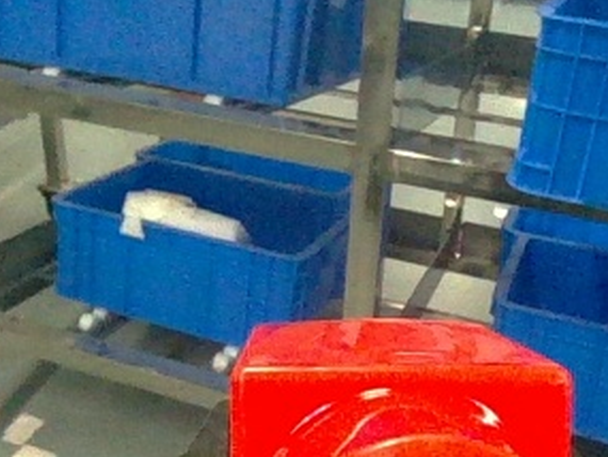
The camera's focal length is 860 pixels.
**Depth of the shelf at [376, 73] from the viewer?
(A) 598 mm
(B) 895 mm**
(B) 895 mm

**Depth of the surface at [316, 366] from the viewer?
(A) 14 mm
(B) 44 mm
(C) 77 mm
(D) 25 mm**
(C) 77 mm

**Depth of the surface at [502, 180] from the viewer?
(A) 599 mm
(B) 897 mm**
(B) 897 mm

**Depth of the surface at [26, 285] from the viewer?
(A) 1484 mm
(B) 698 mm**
(A) 1484 mm

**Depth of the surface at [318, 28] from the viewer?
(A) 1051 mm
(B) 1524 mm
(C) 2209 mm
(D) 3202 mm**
(A) 1051 mm

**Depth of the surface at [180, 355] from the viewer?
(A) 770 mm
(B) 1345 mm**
(B) 1345 mm

